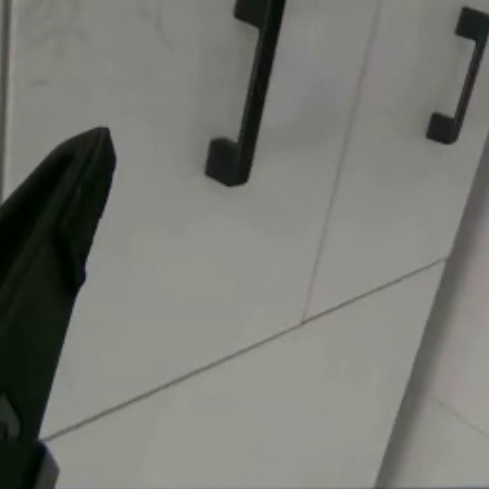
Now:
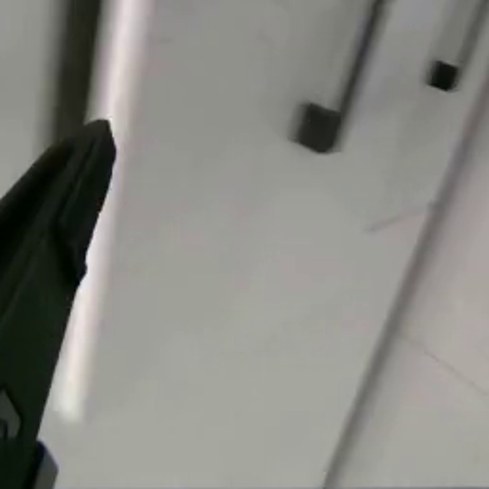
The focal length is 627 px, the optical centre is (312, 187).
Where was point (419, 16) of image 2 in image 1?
[409, 70]
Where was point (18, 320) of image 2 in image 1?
on the gripper
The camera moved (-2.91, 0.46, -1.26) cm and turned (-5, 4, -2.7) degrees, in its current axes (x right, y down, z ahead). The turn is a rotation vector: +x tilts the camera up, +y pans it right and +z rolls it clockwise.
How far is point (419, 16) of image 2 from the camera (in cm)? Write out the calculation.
In image 1: (409, 70)
Lens distortion: small
Without the rotation = (409, 70) rotated by (5, -4, 2.7) degrees = (373, 17)
Disparity in x = 373 - 419 = -46 px
Pixels from centre = 373 - 312 = 61 px
Depth = (focal length · move right - pixels from centre · move ahead) / disparity = (627 · (-2.91) - 61 · (-1.26)) / (-46) = (-1824.57 - (-76.86)) / (-46) = -1747.71 / (-46) = 38.0 cm
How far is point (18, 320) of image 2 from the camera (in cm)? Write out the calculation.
In image 1: it moves with the camera, so can't triangulate
Estimated depth ≈ 8.6 cm
